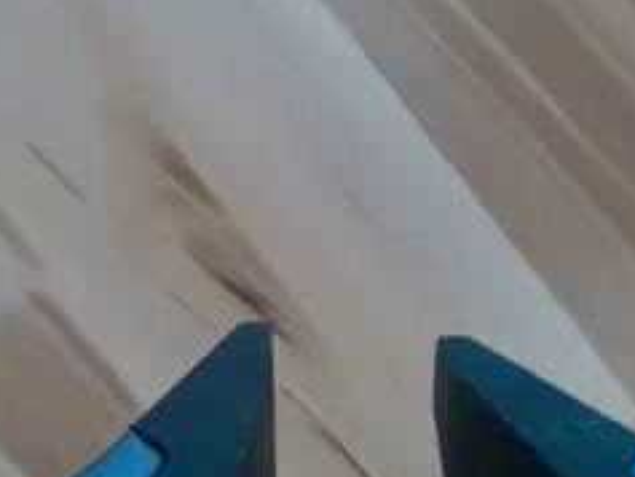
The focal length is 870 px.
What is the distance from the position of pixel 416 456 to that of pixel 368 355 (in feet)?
0.08

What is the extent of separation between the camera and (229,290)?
0.19 metres

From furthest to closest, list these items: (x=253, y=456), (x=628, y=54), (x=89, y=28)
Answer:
1. (x=89, y=28)
2. (x=628, y=54)
3. (x=253, y=456)

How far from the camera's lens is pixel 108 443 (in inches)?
8.19

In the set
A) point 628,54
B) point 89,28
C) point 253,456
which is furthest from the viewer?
point 89,28

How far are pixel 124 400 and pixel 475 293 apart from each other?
0.09 m

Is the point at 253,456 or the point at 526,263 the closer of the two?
the point at 253,456

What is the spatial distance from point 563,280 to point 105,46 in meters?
0.11

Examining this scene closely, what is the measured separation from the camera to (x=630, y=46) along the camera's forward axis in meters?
0.16

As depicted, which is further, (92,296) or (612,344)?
(92,296)

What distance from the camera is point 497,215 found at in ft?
0.56

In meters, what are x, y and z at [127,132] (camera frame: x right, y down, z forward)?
(-0.041, -0.023, 0.188)

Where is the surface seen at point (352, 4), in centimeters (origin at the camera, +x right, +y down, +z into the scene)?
(0.7, -4.6, 17.0)

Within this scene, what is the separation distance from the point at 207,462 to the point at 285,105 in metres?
0.12

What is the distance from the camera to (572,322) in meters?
0.17

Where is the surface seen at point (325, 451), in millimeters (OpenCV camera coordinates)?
(2, 47, 194)

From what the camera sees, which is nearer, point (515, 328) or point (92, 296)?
point (515, 328)

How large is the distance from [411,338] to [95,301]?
0.240ft

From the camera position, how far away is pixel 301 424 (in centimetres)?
19.4

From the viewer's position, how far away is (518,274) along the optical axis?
0.17 m

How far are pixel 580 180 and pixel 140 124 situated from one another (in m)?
0.09

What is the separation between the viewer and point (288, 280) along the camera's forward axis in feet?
0.61

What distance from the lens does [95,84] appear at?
187mm
